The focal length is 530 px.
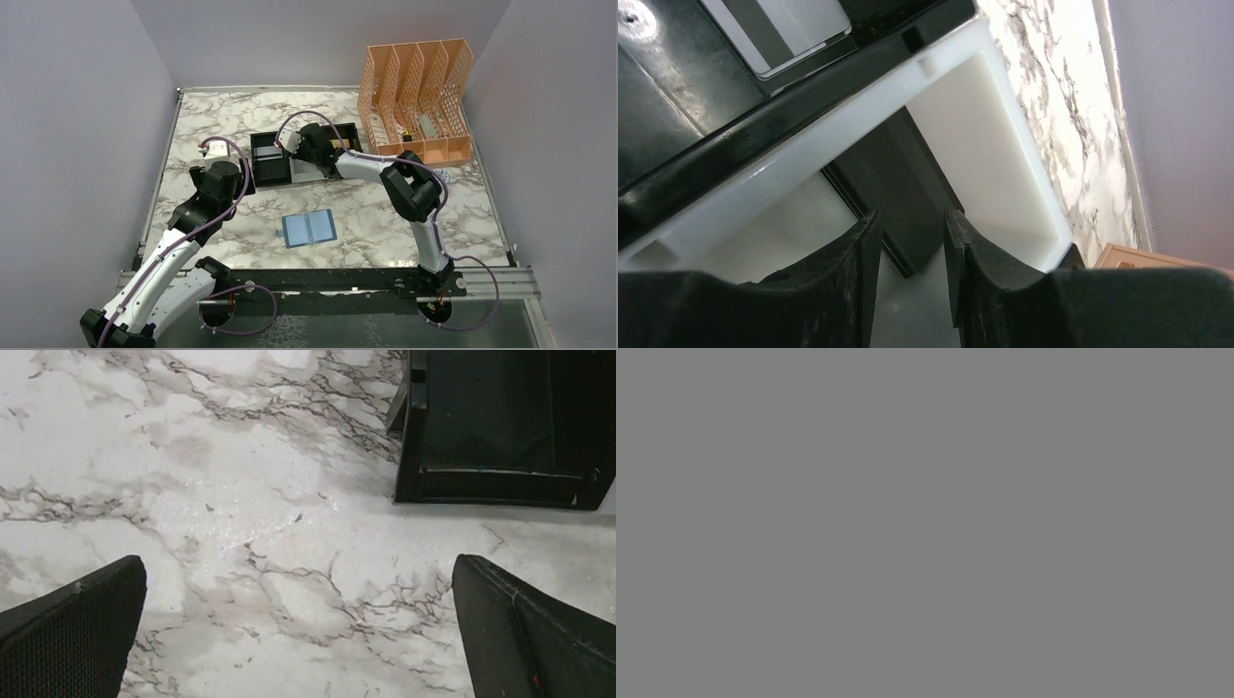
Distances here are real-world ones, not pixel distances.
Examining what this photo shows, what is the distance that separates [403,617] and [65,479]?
22.5 centimetres

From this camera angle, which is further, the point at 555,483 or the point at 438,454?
the point at 438,454

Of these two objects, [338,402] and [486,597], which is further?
[338,402]

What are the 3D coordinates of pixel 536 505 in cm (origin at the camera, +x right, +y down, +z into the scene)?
(13.3, -1.1, 30.3)

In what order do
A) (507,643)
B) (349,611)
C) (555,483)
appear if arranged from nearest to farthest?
(507,643), (555,483), (349,611)

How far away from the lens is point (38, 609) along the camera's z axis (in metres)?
0.10

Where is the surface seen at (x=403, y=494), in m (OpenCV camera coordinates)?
(0.054, -0.017, 0.301)

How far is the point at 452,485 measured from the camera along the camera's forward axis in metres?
0.29

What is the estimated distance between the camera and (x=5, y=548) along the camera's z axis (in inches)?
12.85

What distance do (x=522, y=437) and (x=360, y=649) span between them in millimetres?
170

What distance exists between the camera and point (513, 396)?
33.8 centimetres

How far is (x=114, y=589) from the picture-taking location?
127 millimetres

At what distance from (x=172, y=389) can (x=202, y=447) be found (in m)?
0.04

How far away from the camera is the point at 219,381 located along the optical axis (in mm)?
341

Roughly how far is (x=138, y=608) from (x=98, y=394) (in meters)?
0.24

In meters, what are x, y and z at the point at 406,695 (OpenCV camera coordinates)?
(0.058, 0.101, 0.315)

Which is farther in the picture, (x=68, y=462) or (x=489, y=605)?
(x=68, y=462)

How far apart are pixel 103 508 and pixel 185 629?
91mm

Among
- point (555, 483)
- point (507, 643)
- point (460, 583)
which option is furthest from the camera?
point (555, 483)

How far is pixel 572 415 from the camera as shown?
312 millimetres

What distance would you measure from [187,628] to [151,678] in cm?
3.6

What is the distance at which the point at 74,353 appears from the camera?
0.34 metres

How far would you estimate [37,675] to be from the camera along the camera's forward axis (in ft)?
0.31
